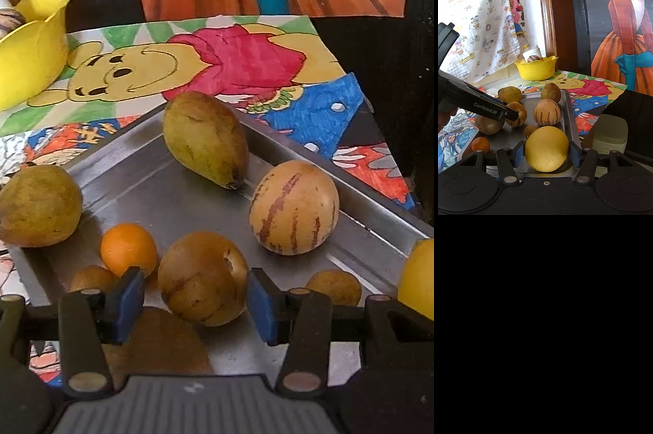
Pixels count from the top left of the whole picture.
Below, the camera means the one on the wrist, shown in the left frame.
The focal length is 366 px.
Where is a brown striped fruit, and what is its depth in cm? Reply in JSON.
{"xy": [203, 278], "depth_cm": 14.4}
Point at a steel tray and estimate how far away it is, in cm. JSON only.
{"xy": [142, 180], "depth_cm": 27.2}
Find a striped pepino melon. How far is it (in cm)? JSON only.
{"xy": [293, 209], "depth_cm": 18.0}
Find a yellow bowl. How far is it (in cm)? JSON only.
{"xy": [4, 73], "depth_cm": 33.4}
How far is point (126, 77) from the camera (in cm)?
40.7
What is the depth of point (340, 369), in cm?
15.5
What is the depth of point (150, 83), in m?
0.380
